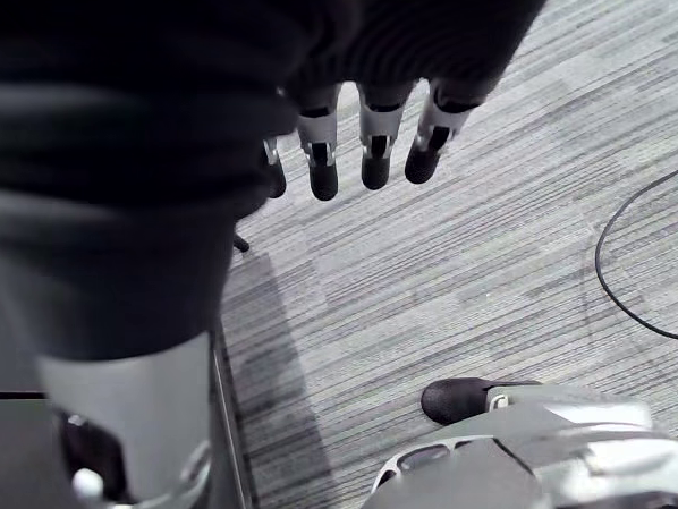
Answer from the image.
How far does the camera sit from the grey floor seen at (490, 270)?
592 millimetres
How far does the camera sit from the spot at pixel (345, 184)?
762 millimetres
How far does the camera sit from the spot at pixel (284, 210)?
797 millimetres
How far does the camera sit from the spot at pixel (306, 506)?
564 millimetres
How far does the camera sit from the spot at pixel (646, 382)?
471 millimetres
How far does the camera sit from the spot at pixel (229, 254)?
67 millimetres
